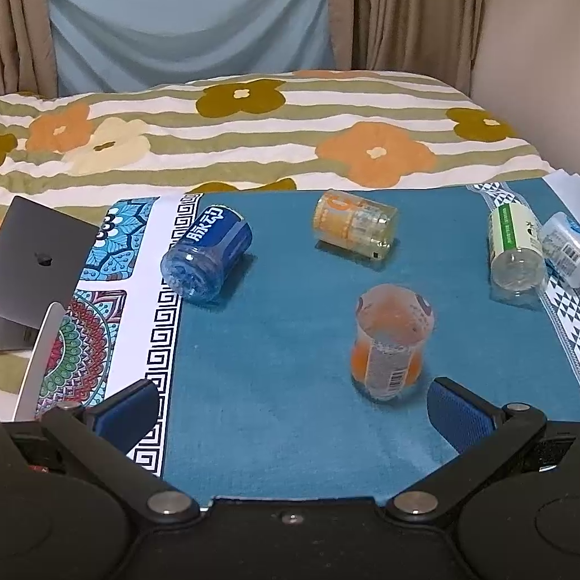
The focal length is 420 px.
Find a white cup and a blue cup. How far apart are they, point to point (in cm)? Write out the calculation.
White cup: pixel (571, 248), depth ≈ 38.9 cm
Blue cup: pixel (208, 252), depth ≈ 38.2 cm
Offset in the image plane ≈ 38.9 cm
Depth offset = 38.9 − 38.2 = 0.7 cm
Straight-line distance = √(offset in the image plane² + depth offset²) = √(38.9² + 0.7²) = 38.9 cm
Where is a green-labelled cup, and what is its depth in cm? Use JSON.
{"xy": [514, 245], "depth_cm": 38.1}
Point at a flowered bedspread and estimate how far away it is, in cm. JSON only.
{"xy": [246, 133], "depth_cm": 100.0}
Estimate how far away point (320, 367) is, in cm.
36.3
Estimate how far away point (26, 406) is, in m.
0.298
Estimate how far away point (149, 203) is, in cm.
52.8
